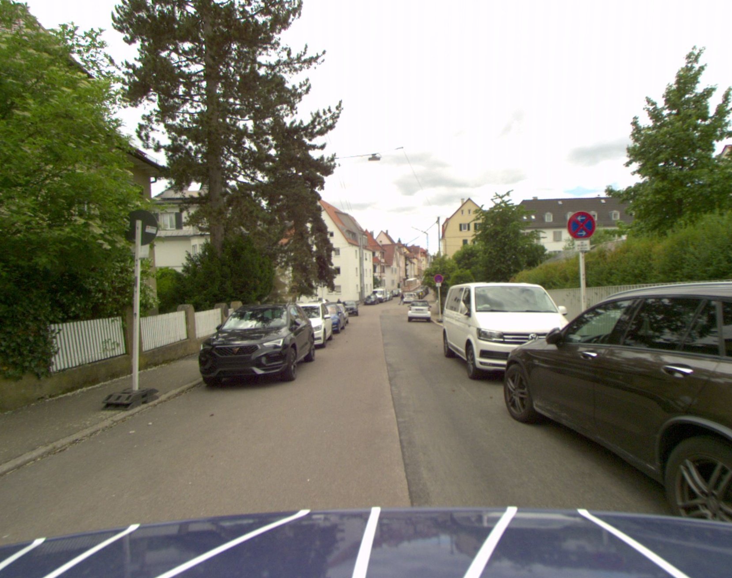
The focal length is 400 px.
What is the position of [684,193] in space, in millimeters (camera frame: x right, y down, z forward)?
(10486, -3128, 13092)

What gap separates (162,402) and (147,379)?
2.40 metres

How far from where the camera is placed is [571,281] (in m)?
12.2

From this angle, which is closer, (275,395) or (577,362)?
(577,362)

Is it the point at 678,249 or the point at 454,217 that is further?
the point at 454,217

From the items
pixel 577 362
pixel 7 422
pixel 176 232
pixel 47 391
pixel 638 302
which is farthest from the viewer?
pixel 176 232

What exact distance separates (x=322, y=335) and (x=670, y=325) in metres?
11.5

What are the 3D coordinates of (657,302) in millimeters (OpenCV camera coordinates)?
(6193, 287, 8366)

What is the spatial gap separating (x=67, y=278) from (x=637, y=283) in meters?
11.9

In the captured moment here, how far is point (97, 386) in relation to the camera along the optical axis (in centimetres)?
809

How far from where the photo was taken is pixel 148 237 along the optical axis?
6.65 metres

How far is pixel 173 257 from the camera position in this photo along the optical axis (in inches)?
1469

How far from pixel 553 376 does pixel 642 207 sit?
13.6 m

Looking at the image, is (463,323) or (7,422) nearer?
(7,422)

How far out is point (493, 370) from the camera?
6.90 metres

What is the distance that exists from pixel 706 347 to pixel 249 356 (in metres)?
6.78

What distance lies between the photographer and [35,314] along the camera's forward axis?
6815 mm

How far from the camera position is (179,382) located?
8.88m

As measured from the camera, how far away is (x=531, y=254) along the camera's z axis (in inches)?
1736

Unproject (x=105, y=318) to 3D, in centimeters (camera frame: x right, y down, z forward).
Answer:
(-552, 65, 872)

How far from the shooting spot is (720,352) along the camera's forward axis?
232cm

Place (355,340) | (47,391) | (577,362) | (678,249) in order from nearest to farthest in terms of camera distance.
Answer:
(577,362) → (47,391) → (678,249) → (355,340)

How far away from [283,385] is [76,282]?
3.89 m
